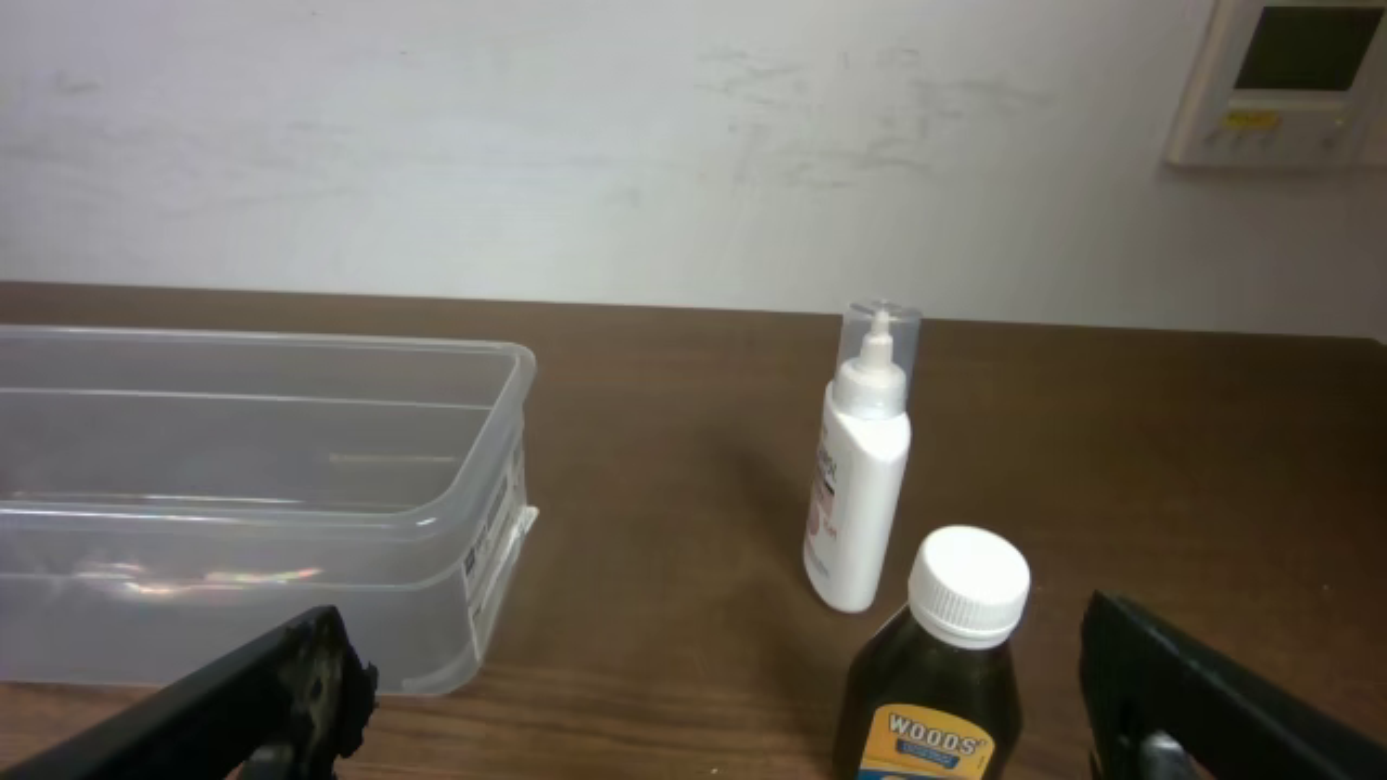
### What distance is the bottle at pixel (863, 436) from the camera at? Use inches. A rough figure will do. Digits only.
11

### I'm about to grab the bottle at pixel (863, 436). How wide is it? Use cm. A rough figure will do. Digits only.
4

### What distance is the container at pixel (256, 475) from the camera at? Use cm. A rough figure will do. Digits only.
37

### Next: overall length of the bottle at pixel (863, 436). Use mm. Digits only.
136

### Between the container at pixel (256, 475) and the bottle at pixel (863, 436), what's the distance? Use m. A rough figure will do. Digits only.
0.31

